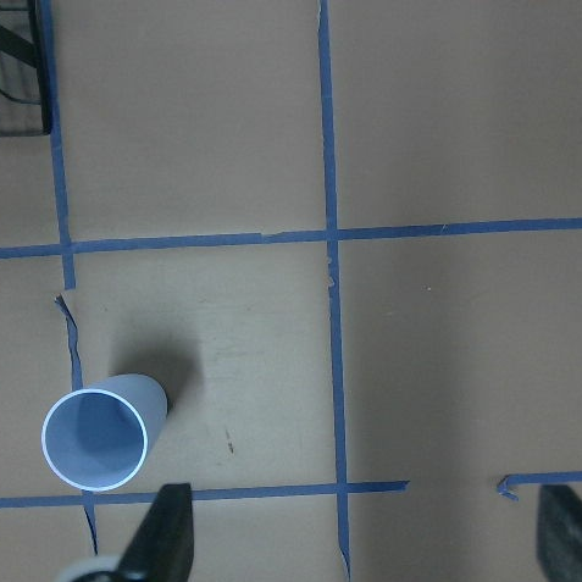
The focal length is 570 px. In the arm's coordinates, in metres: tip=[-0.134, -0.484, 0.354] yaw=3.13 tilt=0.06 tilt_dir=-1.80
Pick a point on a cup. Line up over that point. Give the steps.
Cup: at (103, 427)
Spot straight below the gripper: (328, 336)
Gap right in the image ≈ -0.204 m
Gap up in the image ≈ -0.074 m
Image right, in the arm's axes = (cos(yaw), sin(yaw)) = (cos(3.13), sin(3.13)) = (-1.000, 0.012)
Image up, in the arm's axes = (-sin(yaw), cos(yaw)) = (-0.012, -1.000)
Move = gap right × image right + gap up × image up = -0.204 × (-1.000, 0.012) + (-0.074) × (-0.012, -1.000) = (0.205, 0.072) m
Target = tip + move = (-0.134, -0.484) + (0.205, 0.072) = (0.071, -0.412) m
Distance to move = √(0.205² + 0.072²) = 0.217 m
Lined up to begin with (within 0.02 m)? 0.217 ≥ 0.02, so no
